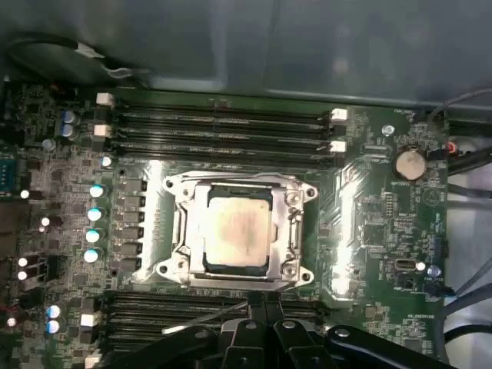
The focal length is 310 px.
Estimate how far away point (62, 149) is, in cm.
20.1
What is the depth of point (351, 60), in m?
0.154
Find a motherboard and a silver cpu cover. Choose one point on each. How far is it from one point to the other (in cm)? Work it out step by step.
Motherboard: at (154, 205), depth: about 20.1 cm
Silver cpu cover: at (238, 232), depth: about 19.4 cm
Difference in the image plane: about 5.8 cm
Depth difference = 20.1 - 19.4 = 0.7 cm
Total distance = sqrt(difference in the image plane^2 + depth difference^2) = sqrt(5.8^2 + 0.7^2) = 5.8 cm
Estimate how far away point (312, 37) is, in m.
0.135
